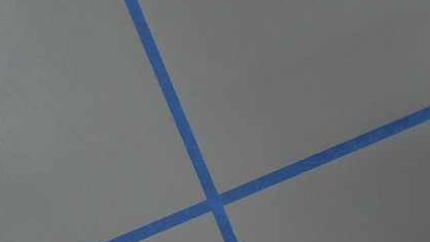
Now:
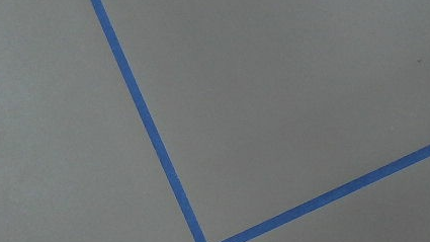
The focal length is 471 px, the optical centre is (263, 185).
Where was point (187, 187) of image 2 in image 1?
[195, 124]
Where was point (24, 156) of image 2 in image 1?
[2, 80]
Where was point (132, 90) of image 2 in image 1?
[130, 4]
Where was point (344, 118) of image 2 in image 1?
[385, 48]
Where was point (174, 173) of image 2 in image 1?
[180, 106]
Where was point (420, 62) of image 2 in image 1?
out of view
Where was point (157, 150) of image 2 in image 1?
[160, 78]
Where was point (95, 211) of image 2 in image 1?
[86, 147]
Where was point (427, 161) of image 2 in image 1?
out of view
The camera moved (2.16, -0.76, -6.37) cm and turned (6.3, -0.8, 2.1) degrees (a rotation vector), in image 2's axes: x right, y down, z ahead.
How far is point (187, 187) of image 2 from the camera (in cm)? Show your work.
Match in image 1: (195, 124)
Lens distortion: small
With the camera's turn undone = (195, 124) rotated by (-6.3, 0.8, -2.1) degrees = (201, 179)
Parallax in x = 201 - 187 = 14 px
Pixels from centre = 201 - 263 = -62 px
Depth = (focal length * move right - pixels from centre * move ahead) / parallax = (471 * 2.16 - (-62) * (-6.37)) / 14 = (1017.36 - 394.94) / 14 = 622.42 / 14 = 44.5 cm
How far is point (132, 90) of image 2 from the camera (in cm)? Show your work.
Match in image 1: (130, 4)
Lens distortion: small
With the camera's turn undone = (130, 4) rotated by (-6.3, 0.8, -2.1) degrees = (136, 66)
Parallax in y = 66 - 90 = -24 px
Pixels from centre = 66 - 185 = -119 px
Depth = (focal length * move down - pixels from centre * move ahead) / parallax = (471 * (-0.76) - (-119) * (-6.37)) / (-24) = (-357.96 - 758.03) / (-24) = -1115.99 / (-24) = 46.5 cm
